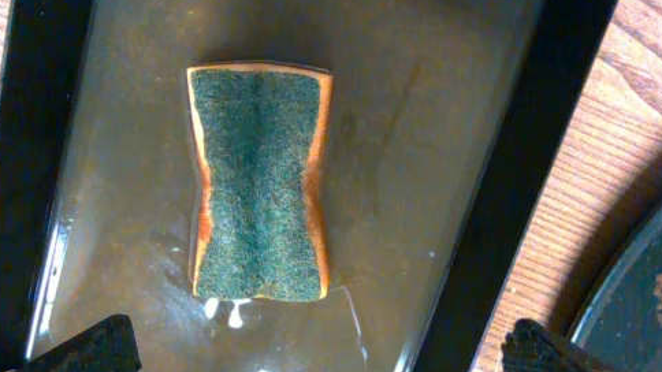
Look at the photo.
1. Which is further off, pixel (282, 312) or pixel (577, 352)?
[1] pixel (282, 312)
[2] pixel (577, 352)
1
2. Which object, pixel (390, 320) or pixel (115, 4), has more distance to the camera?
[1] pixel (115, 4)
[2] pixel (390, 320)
2
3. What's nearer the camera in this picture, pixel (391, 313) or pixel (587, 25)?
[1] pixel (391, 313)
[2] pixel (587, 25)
2
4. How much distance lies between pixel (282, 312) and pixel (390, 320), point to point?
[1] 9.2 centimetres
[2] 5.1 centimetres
2
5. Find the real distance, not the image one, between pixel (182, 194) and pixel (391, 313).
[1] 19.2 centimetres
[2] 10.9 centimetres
2
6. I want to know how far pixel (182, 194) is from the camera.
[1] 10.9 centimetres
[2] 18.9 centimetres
2
